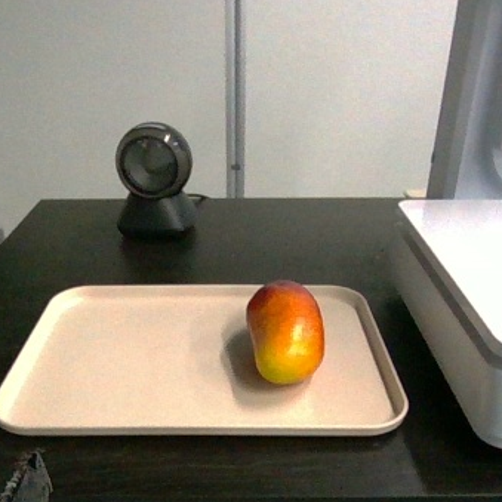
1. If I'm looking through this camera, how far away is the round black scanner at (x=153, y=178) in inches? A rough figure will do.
29 inches.
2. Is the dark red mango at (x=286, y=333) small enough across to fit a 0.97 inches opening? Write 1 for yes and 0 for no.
0
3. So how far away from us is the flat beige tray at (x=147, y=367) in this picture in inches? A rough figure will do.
20 inches.
